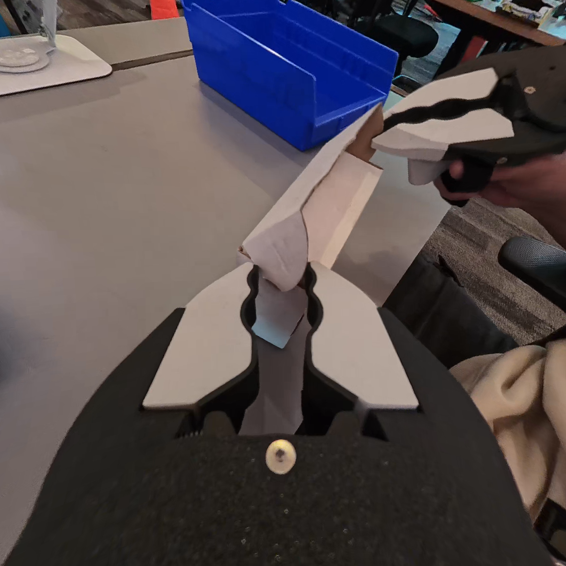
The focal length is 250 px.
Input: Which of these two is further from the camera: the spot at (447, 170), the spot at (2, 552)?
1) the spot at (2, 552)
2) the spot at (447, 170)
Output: 2
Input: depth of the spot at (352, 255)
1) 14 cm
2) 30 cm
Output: 2
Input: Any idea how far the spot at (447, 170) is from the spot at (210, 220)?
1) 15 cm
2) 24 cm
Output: 2
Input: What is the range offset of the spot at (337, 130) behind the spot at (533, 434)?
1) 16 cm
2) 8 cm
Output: 1
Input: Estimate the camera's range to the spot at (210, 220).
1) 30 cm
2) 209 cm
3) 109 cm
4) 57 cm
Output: 1
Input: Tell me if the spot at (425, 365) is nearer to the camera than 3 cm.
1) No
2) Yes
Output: 1
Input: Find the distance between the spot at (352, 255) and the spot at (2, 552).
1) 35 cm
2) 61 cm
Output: 1
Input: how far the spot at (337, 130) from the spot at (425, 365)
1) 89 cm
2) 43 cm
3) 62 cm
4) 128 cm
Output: 2
